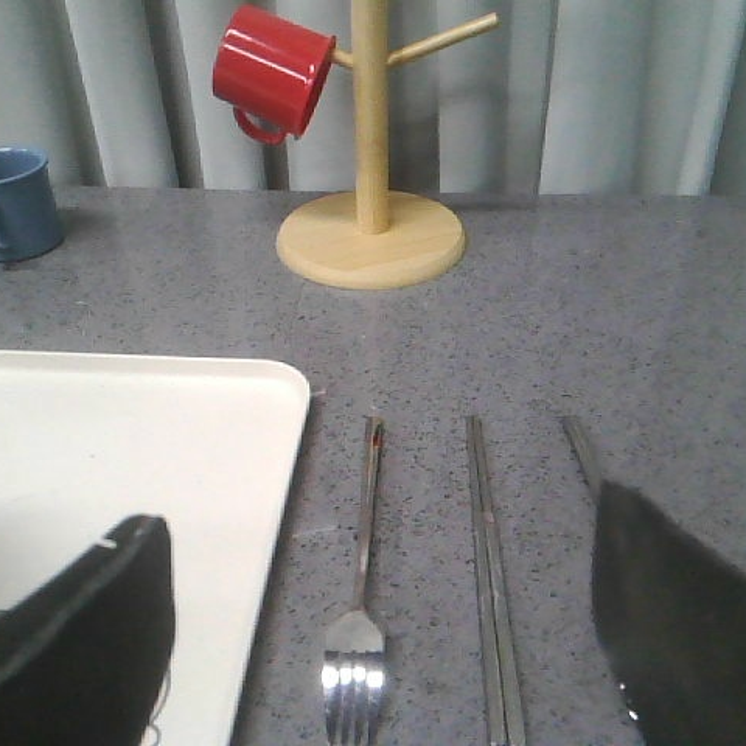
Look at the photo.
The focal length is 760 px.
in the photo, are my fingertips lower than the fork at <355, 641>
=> No.
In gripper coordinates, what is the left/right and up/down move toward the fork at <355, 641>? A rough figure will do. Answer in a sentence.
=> To line the gripper up with the fork at <355, 641> in its own frame, it should move 1 centimeter to the left and 15 centimeters down.
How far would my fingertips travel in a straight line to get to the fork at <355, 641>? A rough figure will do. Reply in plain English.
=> Straight-line range from the fingertips to the fork at <355, 641>: 22 centimeters.
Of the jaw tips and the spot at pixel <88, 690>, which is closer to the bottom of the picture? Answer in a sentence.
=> The spot at pixel <88, 690> is closer to the bottom edge than the jaw tips.
